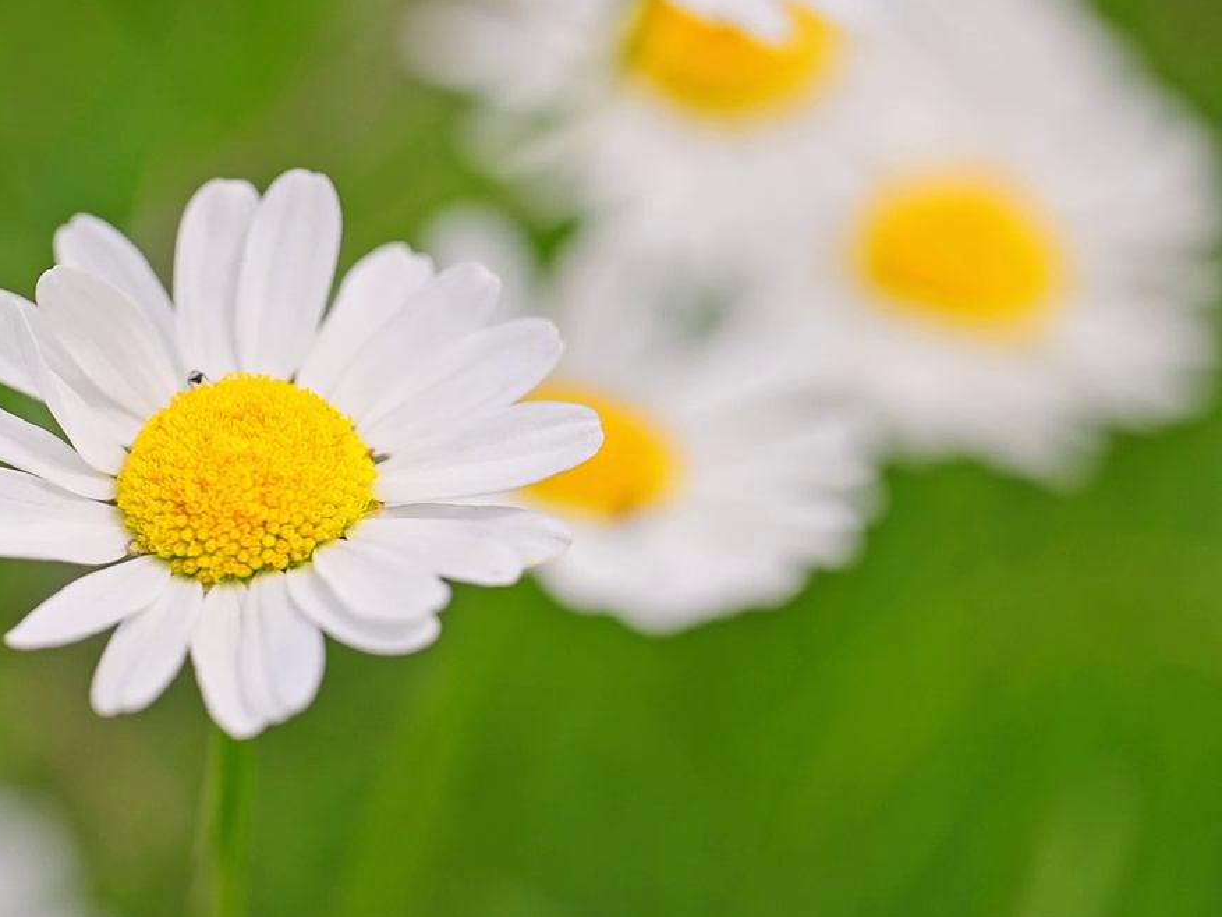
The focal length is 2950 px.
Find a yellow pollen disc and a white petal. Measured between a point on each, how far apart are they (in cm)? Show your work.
Yellow pollen disc: at (243, 478), depth ≈ 17.9 cm
White petal: at (493, 456), depth ≈ 18.0 cm
Gap in the image plane ≈ 1.5 cm
Depth gap = 18.0 - 17.9 = 0.1 cm
Total distance = sqrt(gap in the image plane^2 + depth gap^2) = sqrt(1.5^2 + 0.1^2) = 1.5 cm
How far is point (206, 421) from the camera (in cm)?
18.3
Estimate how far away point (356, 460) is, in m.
0.183
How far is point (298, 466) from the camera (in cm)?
18.0
